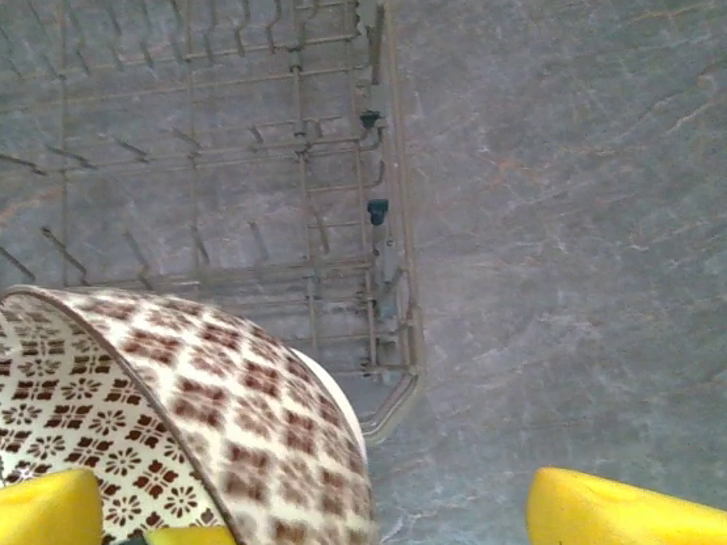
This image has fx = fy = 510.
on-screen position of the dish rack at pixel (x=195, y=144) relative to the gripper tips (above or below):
above
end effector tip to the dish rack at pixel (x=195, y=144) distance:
0.406 meters
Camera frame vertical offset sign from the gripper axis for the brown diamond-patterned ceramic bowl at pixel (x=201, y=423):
up
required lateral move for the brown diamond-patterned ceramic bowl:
left
